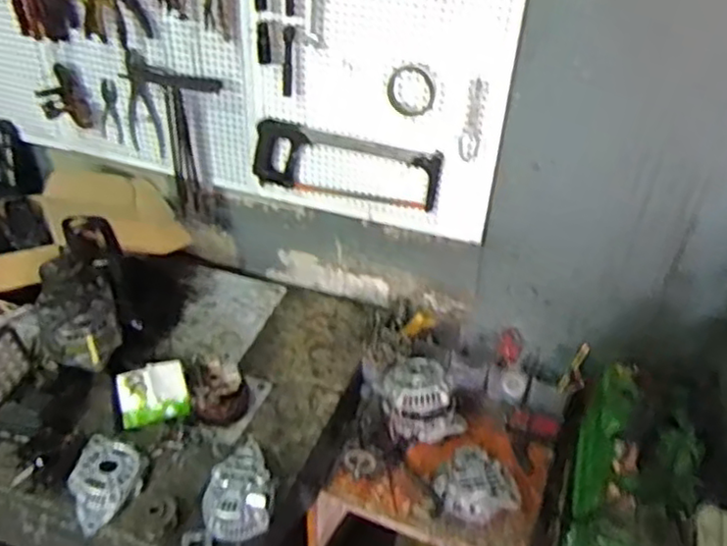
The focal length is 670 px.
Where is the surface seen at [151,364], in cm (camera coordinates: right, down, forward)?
(-42.2, 18.3, 134.7)

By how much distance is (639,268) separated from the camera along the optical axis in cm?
129.1

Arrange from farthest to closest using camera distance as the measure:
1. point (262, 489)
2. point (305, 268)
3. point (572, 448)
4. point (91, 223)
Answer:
point (305, 268)
point (572, 448)
point (91, 223)
point (262, 489)

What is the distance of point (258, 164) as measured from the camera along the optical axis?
4.635 ft

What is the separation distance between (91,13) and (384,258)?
776mm

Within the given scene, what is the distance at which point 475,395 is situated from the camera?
1.478m

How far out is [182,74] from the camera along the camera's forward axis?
1389 mm

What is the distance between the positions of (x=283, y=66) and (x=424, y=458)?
818mm

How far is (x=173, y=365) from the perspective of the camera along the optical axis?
1343 mm

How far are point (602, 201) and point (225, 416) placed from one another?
0.823m

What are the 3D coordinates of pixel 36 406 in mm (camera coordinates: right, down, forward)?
(-585, 238, 1219)

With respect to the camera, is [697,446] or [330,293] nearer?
[697,446]

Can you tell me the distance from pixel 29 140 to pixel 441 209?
1.012 meters

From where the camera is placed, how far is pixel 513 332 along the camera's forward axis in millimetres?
1466

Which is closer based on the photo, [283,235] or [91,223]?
[91,223]

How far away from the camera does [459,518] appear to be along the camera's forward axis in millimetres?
1235

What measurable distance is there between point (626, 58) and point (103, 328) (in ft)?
3.535

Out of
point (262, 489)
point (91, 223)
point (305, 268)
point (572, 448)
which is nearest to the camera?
point (262, 489)

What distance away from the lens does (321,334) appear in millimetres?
1521

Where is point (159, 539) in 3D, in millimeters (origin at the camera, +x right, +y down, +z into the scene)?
(-332, 434, 1102)

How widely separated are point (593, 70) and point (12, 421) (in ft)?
3.863

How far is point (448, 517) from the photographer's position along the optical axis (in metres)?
1.239

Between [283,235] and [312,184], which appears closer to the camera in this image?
[312,184]
